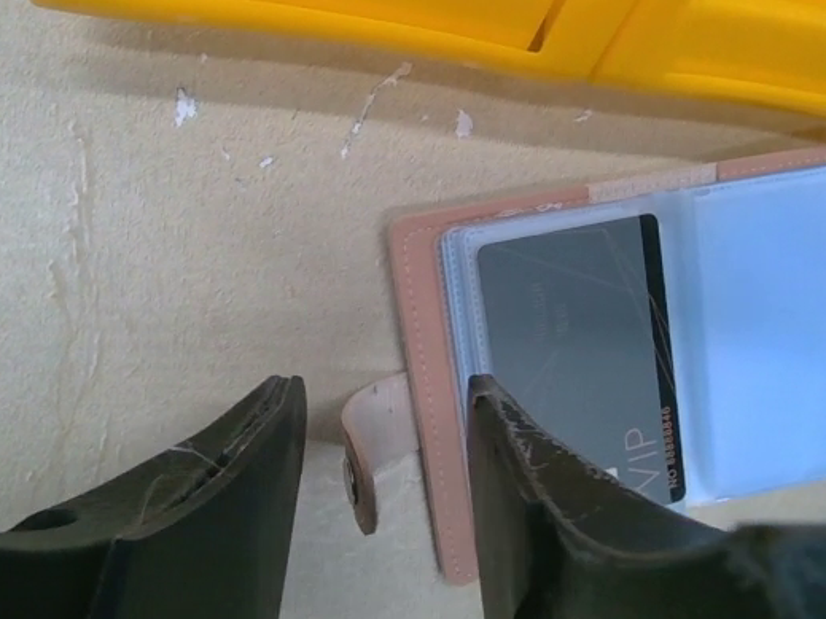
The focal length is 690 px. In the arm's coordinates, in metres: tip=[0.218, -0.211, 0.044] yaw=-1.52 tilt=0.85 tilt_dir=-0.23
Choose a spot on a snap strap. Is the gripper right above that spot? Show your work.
Snap strap: at (374, 439)
Where the gripper would land: (351, 370)
Gap right in the image: about 0.007 m
Gap up in the image: about -0.018 m
Image right, in the arm's axes = (cos(yaw), sin(yaw)) = (cos(-1.52), sin(-1.52)) = (0.051, -0.999)
Image up, in the arm's axes = (-sin(yaw), cos(yaw)) = (0.999, 0.051)
Move = gap right * image right + gap up * image up = 0.007 * (0.051, -0.999) + (-0.018) * (0.999, 0.051) = (-0.018, -0.008) m
Goal = tip + move = (0.218, -0.211) + (-0.018, -0.008) = (0.200, -0.219) m
Length of the move = sqrt((-0.018)^2 + (-0.008)^2) = 0.01970 m
Lined up (within 0.02 m)? 0.01970 < 0.02, so yes
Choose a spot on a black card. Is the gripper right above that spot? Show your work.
Black card: at (572, 352)
Where the gripper would land: (351, 370)
Gap right in the image: about 0.060 m
Gap up in the image: about 0.004 m
Image right, in the arm's axes = (cos(yaw), sin(yaw)) = (cos(-1.52), sin(-1.52)) = (0.051, -0.999)
Image up, in the arm's axes = (-sin(yaw), cos(yaw)) = (0.999, 0.051)
Move = gap right * image right + gap up * image up = 0.060 * (0.051, -0.999) + 0.004 * (0.999, 0.051) = (0.007, -0.060) m
Goal = tip + move = (0.218, -0.211) + (0.007, -0.060) = (0.225, -0.271) m
Length of the move = sqrt(0.007^2 + (-0.060)^2) = 0.060 m
Lined up (within 0.02 m)? 0.060 >= 0.02, so no
